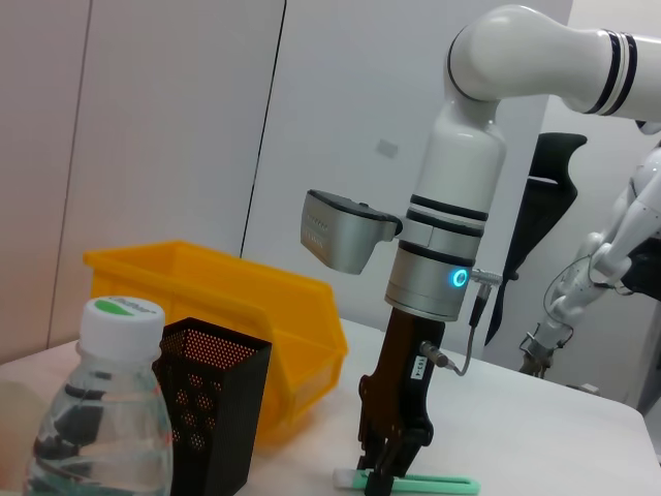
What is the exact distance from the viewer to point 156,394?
26.3cm

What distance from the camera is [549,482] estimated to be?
56.8cm

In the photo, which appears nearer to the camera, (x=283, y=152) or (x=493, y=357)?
(x=283, y=152)

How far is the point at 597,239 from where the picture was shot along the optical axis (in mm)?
2120

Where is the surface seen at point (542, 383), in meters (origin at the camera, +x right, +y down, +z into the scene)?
(0.286, 0.174, 0.829)

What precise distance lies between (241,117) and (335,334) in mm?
404

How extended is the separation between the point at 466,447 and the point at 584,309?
146.0cm

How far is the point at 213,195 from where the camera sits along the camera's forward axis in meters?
0.872

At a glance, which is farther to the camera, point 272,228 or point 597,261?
point 597,261

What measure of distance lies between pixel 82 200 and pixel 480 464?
0.457 meters

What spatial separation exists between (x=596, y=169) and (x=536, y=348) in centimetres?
81.1

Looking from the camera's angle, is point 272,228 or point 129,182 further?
point 272,228

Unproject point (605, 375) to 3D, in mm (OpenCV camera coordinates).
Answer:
(1050, 466, 2366)

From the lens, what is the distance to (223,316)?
51.2 cm

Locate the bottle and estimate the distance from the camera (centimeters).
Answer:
[104, 414], 24.4 centimeters

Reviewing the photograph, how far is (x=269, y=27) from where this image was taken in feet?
2.945

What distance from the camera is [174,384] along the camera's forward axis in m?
0.400

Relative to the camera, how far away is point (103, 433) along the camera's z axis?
0.798ft
